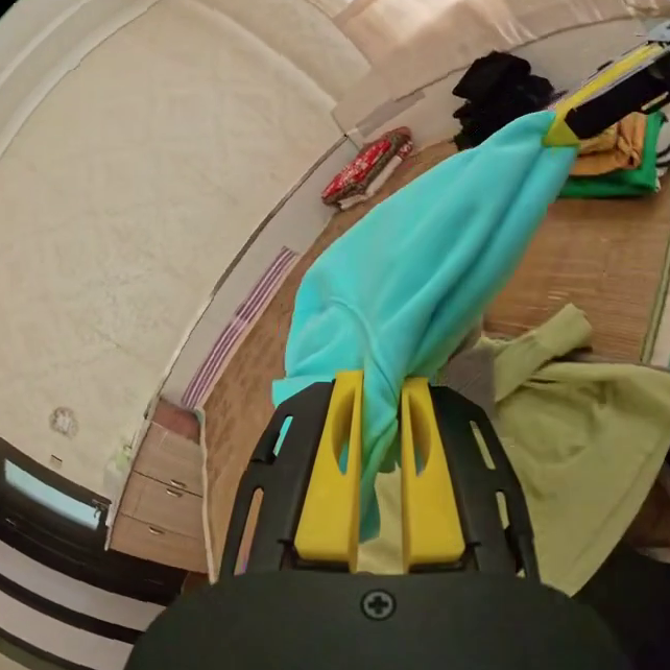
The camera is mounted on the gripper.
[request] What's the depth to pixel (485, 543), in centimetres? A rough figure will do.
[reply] 5 centimetres
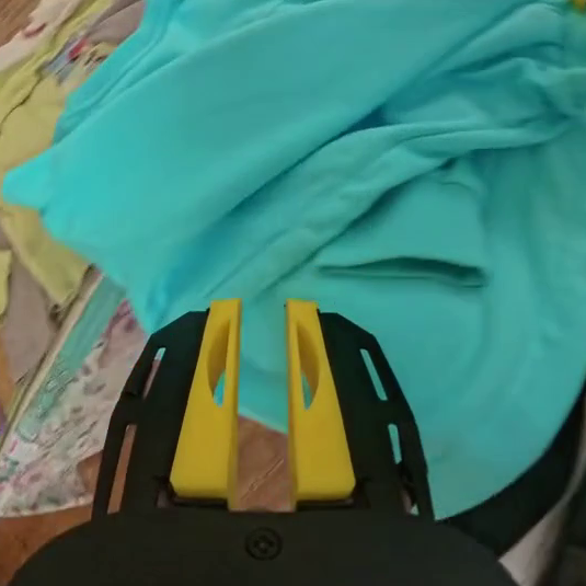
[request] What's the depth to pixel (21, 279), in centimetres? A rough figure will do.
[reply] 37 centimetres
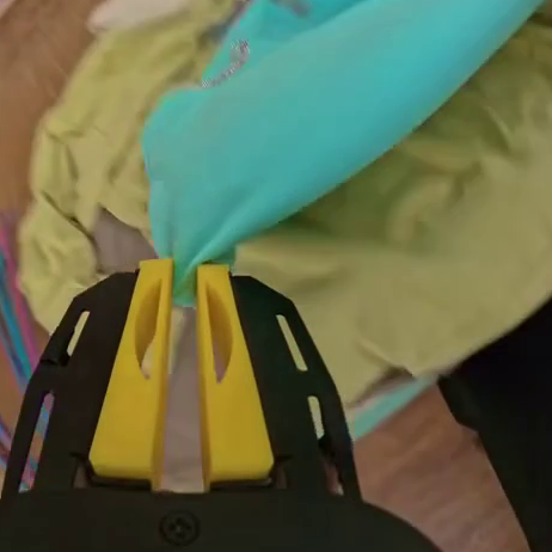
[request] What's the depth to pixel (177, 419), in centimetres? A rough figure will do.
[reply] 36 centimetres
